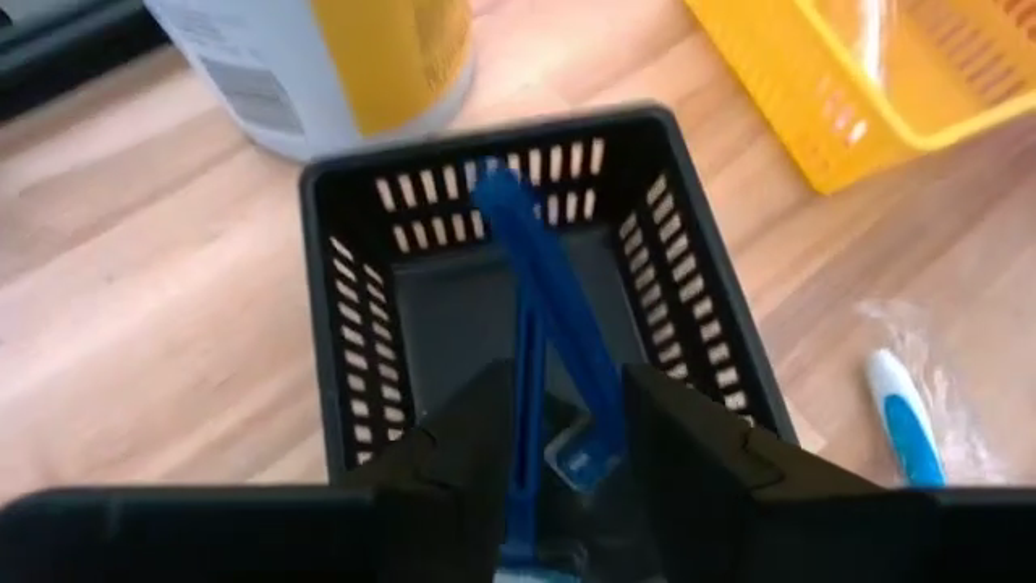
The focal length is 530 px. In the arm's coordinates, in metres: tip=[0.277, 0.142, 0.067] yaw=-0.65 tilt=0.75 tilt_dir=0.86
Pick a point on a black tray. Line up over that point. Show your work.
Black tray: pixel (696, 292)
Spot straight below the gripper: (545, 430)
Gap right in the image ≈ 0.043 m
Gap up in the image ≈ 0.036 m
Image right, in the arm's axes = (cos(yaw), sin(yaw)) = (cos(-0.65), sin(-0.65)) = (0.796, -0.605)
Image up, in the arm's axes = (-sin(yaw), cos(yaw)) = (0.605, 0.796)
Move = gap right × image right + gap up × image up = 0.043 × (0.796, -0.605) + 0.036 × (0.605, 0.796) = (0.056, 0.003) m
New position = tip + move = (0.277, 0.142) + (0.056, 0.003) = (0.333, 0.145) m
Length of the move = √(0.056² + 0.003²) = 0.056 m
Lined up already (within 0.02 m)? 0.056 ≥ 0.02, so no
